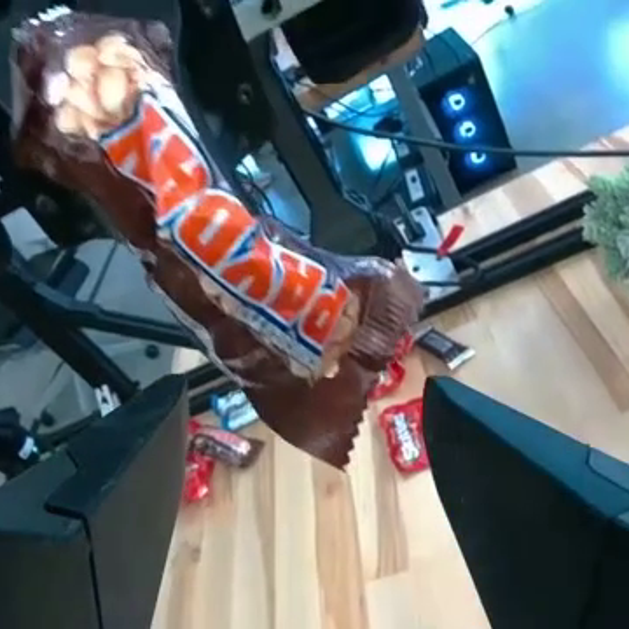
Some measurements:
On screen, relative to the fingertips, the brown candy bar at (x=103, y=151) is higher.
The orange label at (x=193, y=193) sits 0.047 metres from the gripper's fingertips.
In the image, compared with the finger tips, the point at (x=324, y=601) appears lower.
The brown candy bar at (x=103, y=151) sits 0.062 metres from the gripper's fingertips.
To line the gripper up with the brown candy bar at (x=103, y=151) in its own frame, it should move 0.040 metres to the left and 0.047 metres up.
